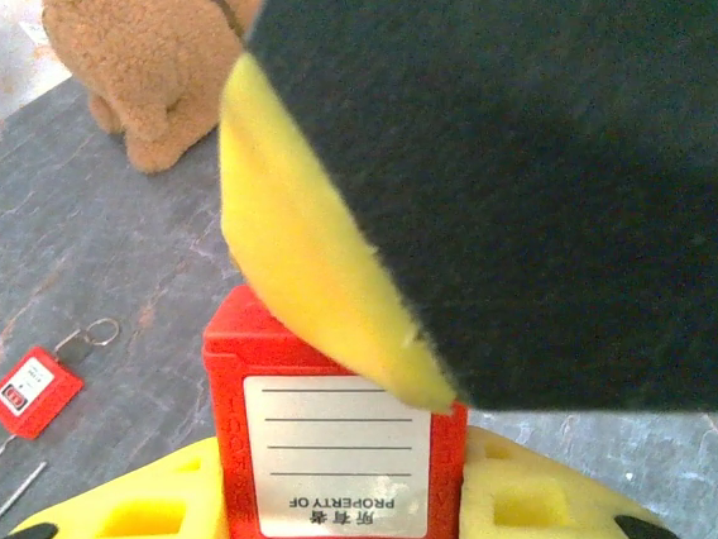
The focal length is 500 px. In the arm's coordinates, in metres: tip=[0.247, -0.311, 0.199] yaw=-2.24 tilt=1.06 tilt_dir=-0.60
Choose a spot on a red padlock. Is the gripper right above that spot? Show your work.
Red padlock: pixel (338, 447)
Spot straight below the gripper: (347, 461)
Gap right in the image: about 0.002 m
Gap up in the image: about -0.005 m (as if seen from straight overhead; perspective puts the point's pixel above the landing spot)
Image right, in the arm's axes = (cos(yaw), sin(yaw)) = (cos(-2.24), sin(-2.24)) = (-0.620, -0.784)
Image up, in the arm's axes = (-sin(yaw), cos(yaw)) = (0.784, -0.620)
Move = gap right * image right + gap up * image up = 0.002 * (-0.620, -0.784) + (-0.005) * (0.784, -0.620) = (-0.005, 0.002) m
Target = tip + move = (0.247, -0.311) + (-0.005, 0.002) = (0.242, -0.309) m
Distance to move = sqrt((-0.005)^2 + 0.002^2) = 0.005 m
Lined up (within 0.02 m)? 0.005 < 0.02, so yes
